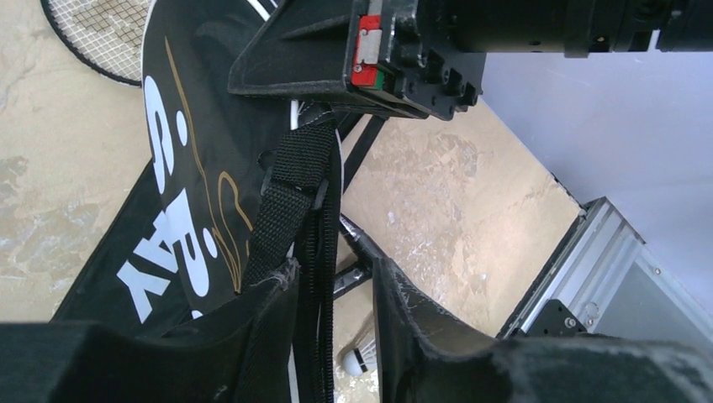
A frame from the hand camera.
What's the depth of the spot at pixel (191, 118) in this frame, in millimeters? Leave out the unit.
201
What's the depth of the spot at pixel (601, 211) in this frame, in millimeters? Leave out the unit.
564
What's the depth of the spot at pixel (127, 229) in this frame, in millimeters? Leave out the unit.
367
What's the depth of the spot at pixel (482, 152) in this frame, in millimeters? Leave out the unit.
533
